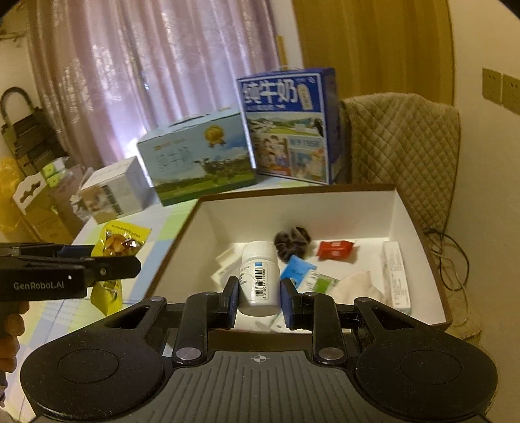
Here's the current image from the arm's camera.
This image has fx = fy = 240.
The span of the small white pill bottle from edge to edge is 2.2 cm.
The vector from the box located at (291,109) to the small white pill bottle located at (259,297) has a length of 48.9 cm.
